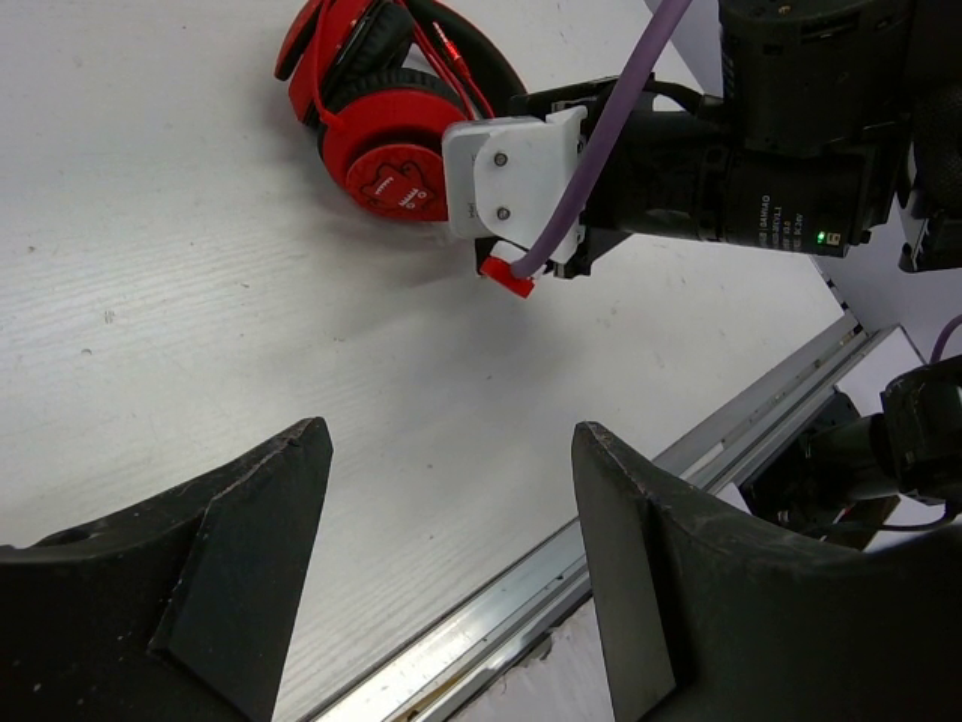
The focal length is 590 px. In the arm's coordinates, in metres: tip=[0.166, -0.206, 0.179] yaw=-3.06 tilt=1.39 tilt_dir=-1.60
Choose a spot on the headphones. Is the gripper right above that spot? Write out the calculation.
Headphones: pixel (379, 113)
Going straight down, the gripper lands at: (284, 541)
Error right in the picture ~ -0.002 m
Error up in the picture ~ 0.202 m
Picture right, in the arm's axes = (cos(yaw), sin(yaw)) = (cos(-3.06), sin(-3.06)) = (-0.997, -0.082)
Picture up, in the arm's axes = (-sin(yaw), cos(yaw)) = (0.082, -0.997)
Move = error right * picture right + error up * picture up = -0.002 * (-0.997, -0.082) + 0.202 * (0.082, -0.997) = (0.019, -0.201) m
Target = tip + move = (0.166, -0.206) + (0.019, -0.201) = (0.185, -0.407) m
Distance to move = sqrt(0.019**2 + (-0.201)**2) = 0.202 m
Lined up (within 0.02 m)? 0.202 >= 0.02, so no
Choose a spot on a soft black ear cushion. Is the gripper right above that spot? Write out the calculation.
Soft black ear cushion: pixel (382, 45)
Going straight down, the gripper lands at: (284, 541)
Error right in the picture ~ -0.006 m (measured in the arm's xy plane; from this camera angle, the point appears right of the landing spot)
Error up in the picture ~ 0.244 m
Picture right, in the arm's axes = (cos(yaw), sin(yaw)) = (cos(-3.06), sin(-3.06)) = (-0.997, -0.082)
Picture up, in the arm's axes = (-sin(yaw), cos(yaw)) = (0.082, -0.997)
Move = error right * picture right + error up * picture up = -0.006 * (-0.997, -0.082) + 0.244 * (0.082, -0.997) = (0.026, -0.243) m
Target = tip + move = (0.166, -0.206) + (0.026, -0.243) = (0.192, -0.449) m
Distance to move = sqrt(0.026**2 + (-0.243)**2) = 0.244 m
Lined up (within 0.02 m)? 0.244 >= 0.02, so no
